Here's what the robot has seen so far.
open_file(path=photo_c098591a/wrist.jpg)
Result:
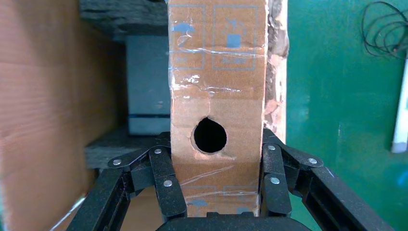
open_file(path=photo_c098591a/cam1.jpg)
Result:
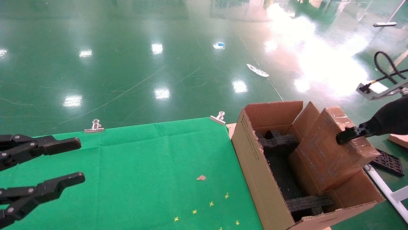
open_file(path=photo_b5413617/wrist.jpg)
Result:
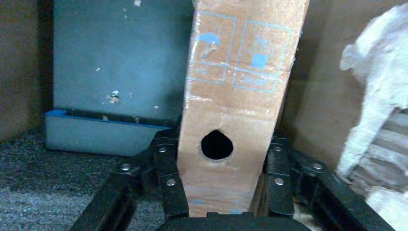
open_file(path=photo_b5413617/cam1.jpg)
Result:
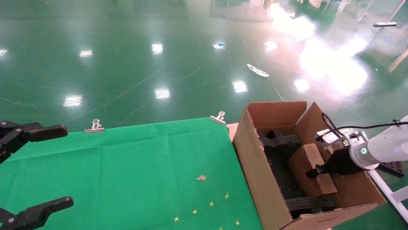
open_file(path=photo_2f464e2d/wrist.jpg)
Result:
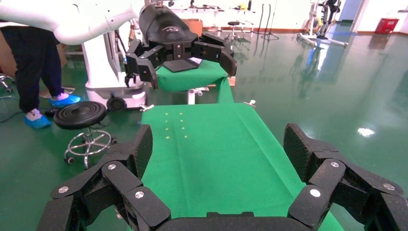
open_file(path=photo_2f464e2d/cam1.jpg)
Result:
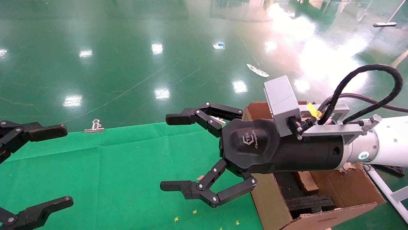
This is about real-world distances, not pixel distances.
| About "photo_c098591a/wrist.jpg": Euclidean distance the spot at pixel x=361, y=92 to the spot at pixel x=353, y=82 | 2.7 cm |
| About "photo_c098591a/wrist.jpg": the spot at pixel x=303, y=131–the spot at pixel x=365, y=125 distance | 12.5 cm |
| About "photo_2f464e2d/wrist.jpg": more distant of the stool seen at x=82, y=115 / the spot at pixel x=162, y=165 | the stool seen at x=82, y=115 |
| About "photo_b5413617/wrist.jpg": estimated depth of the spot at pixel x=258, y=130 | 10.9 cm |
